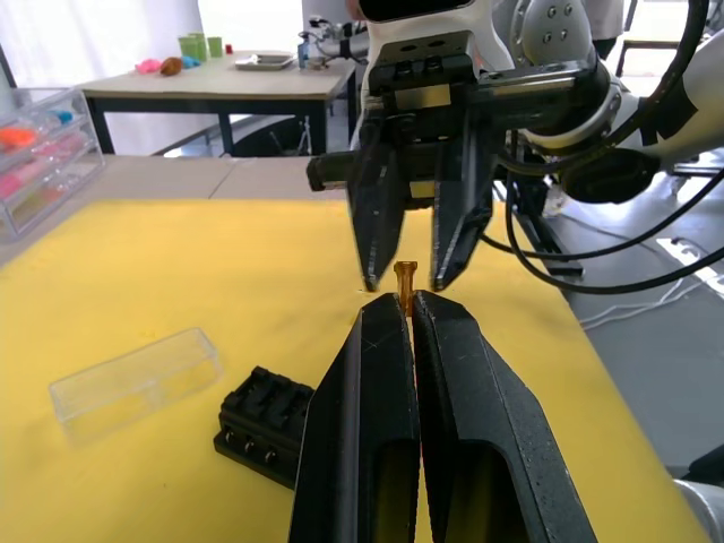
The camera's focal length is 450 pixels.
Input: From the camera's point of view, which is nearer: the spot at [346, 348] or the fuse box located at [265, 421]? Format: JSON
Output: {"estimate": "spot at [346, 348]"}
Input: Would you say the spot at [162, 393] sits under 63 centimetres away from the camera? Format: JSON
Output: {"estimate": true}
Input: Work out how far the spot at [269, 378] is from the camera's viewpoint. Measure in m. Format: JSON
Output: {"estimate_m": 0.24}
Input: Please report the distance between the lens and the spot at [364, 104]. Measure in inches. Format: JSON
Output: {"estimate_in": 7}
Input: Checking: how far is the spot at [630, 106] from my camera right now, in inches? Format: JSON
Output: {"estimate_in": 11}
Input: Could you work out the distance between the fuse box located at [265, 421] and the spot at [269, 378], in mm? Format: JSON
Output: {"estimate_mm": 28}
